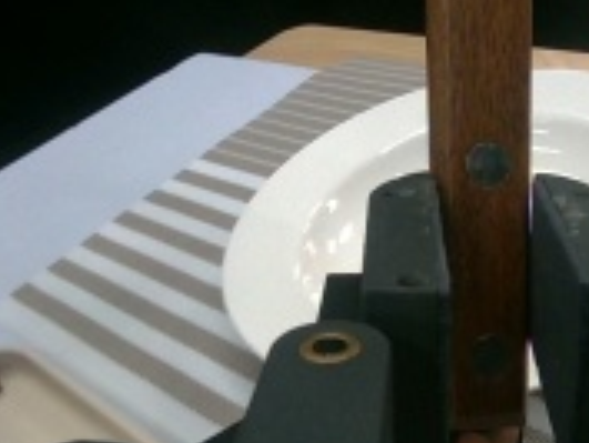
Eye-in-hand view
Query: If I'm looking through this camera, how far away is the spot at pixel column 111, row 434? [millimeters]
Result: 292 millimeters
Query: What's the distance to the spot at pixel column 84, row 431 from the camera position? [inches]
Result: 12.0 inches
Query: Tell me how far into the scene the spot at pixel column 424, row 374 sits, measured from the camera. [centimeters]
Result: 7.2 centimeters
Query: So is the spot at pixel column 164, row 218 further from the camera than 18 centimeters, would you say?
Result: yes
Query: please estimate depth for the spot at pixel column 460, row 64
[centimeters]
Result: 9.0 centimeters
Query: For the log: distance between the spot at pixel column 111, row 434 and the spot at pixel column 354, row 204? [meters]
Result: 0.144 meters
